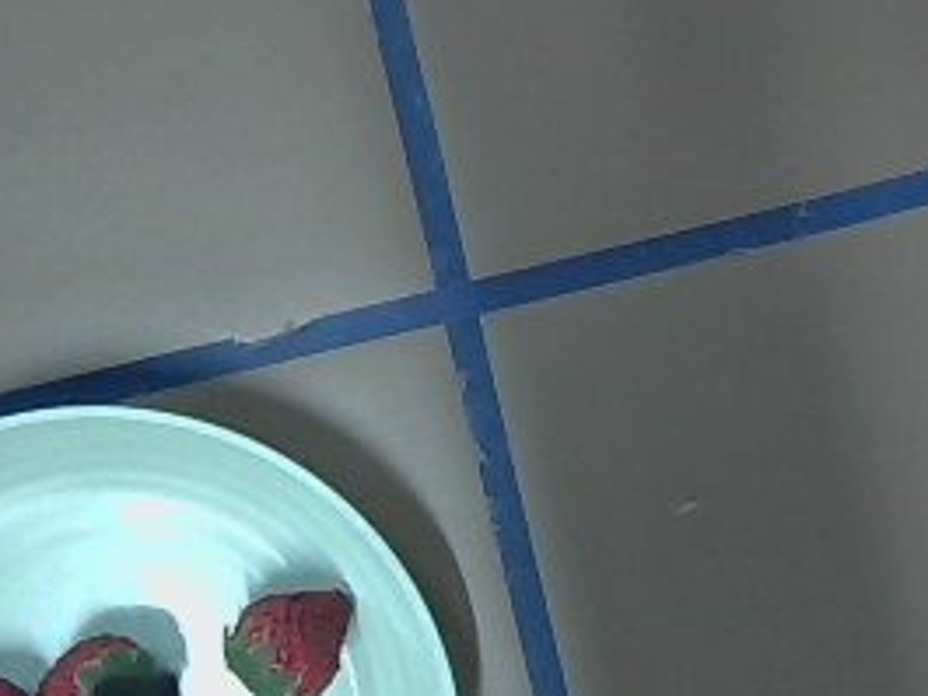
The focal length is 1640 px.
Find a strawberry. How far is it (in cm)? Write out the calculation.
Position in the image: (285, 648)
Opposite edges: (252, 693), (328, 592)
Span in pixels = √((328 − 252)² + (693 − 592)²) = 126 px
Actual span ≈ 3.3 cm
Depth = focal length × actual span ÷ span in pixels = 1640 × 3.3 ÷ 126 = 43.0 cm
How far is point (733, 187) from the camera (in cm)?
45.8
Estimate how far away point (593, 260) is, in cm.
46.0
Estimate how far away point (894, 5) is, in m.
0.453
